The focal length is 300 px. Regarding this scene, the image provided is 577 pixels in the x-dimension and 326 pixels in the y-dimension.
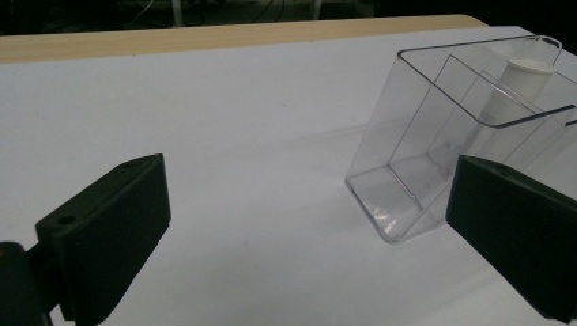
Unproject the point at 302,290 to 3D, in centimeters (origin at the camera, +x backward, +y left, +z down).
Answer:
(-16.6, -0.8, 7.1)

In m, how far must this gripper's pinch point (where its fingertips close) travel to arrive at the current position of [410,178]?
0.074

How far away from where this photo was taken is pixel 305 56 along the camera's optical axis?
33.5 cm

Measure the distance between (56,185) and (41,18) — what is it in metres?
1.712

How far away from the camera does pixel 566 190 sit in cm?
24.7

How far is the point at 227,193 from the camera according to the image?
202mm

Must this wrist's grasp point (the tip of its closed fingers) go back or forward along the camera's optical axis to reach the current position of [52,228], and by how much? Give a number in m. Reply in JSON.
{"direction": "back", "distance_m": 0.056}

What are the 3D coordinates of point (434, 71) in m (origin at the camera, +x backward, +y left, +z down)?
(-0.169, -0.084, -0.053)

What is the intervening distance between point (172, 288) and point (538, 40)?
0.894 feet

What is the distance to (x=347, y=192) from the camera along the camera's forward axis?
216mm

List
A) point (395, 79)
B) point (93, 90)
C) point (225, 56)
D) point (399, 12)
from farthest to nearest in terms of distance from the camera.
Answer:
point (399, 12), point (225, 56), point (93, 90), point (395, 79)

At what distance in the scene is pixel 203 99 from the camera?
0.864 feet

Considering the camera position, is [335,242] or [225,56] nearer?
[335,242]

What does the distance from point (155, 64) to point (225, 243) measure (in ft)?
0.675

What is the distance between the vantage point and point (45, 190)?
0.186 metres

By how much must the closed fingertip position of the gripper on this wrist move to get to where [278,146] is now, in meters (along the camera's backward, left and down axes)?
(-0.126, 0.018, -0.016)

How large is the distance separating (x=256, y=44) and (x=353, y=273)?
310mm

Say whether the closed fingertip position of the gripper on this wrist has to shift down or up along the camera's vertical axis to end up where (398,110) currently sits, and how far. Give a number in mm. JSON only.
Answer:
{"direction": "up", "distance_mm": 30}

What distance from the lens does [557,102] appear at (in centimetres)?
19.0

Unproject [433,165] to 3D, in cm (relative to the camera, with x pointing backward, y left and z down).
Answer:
(-14.2, -7.0, 0.1)

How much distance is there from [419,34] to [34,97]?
453 millimetres

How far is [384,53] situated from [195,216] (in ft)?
0.995

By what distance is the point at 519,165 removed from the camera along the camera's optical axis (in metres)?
0.169

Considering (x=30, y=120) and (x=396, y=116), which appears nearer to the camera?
(x=396, y=116)

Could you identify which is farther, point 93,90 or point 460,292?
point 93,90

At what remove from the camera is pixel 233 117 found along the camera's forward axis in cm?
25.3

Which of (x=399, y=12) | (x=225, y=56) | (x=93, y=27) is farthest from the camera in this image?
(x=93, y=27)
